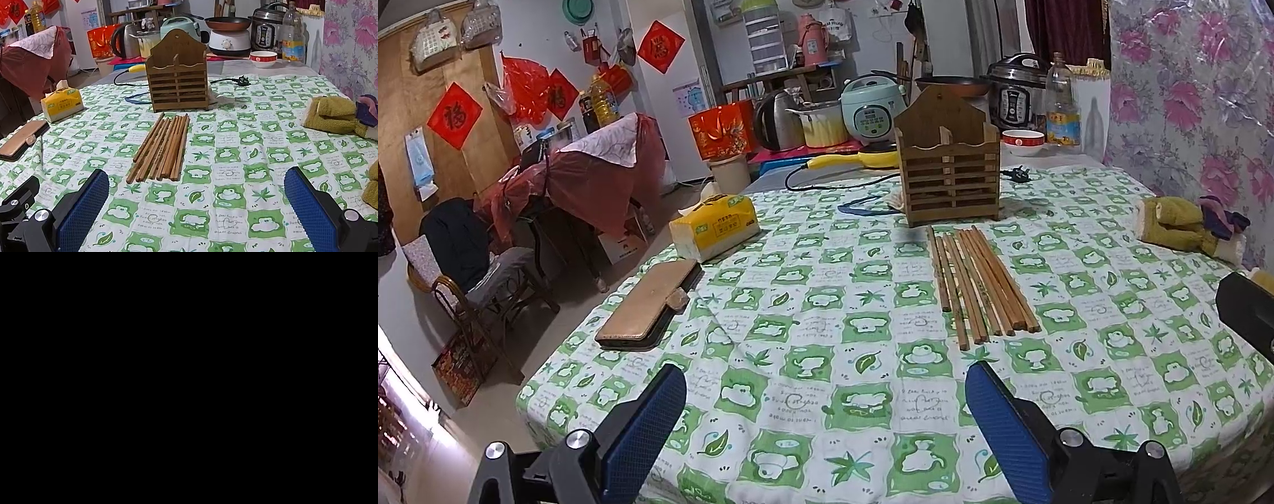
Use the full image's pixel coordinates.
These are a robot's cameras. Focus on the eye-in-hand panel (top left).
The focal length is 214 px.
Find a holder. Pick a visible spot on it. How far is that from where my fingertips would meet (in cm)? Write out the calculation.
Where the fingertips would meet: at (199, 168), depth ≈ 12.9 cm
Holder: at (177, 80), depth ≈ 50.3 cm
Ahead = object depth − fingertip depth = 50.3 − 12.9 = 37.4 cm
Right of the fingertips ≈ -4.9 cm
Down from the fingertips ≈ -10.7 cm
Total distance = √(ahead² + right² + down²) = √(37.4² + (-4.9)² + (-10.7)²) = 39.2 cm
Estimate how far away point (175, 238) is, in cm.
21.0
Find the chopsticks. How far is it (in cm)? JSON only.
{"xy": [162, 148], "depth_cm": 38.4}
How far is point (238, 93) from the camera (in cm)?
61.1
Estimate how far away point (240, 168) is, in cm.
31.9
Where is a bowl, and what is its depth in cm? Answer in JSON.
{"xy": [263, 59], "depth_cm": 84.4}
